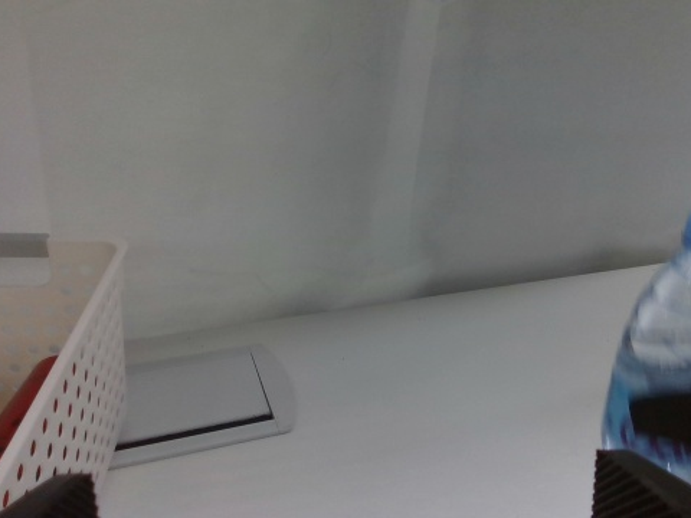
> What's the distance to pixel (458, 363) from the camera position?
54 centimetres.
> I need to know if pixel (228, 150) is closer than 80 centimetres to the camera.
Yes.
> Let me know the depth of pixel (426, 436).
48 centimetres.
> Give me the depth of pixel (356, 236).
63 centimetres.
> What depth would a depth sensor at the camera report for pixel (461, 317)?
59 centimetres.
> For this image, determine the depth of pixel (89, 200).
53 centimetres.
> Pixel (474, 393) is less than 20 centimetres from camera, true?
No.
